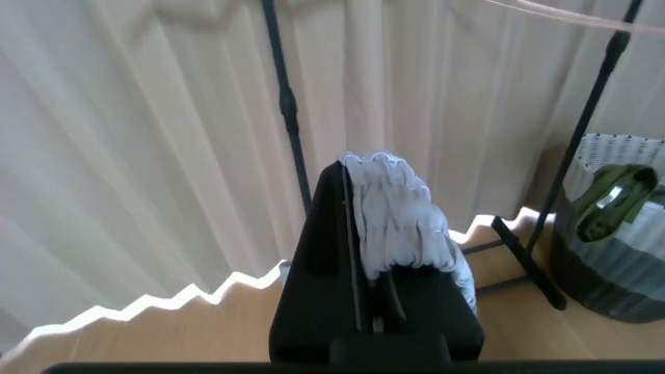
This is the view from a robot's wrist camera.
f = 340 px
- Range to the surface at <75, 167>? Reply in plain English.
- It's roughly 775 millimeters from the lens.
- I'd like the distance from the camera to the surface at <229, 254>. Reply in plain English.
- Roughly 1084 millimeters.
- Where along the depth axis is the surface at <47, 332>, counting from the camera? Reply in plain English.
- About 1237 millimeters from the camera.
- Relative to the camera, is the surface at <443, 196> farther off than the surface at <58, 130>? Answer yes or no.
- yes
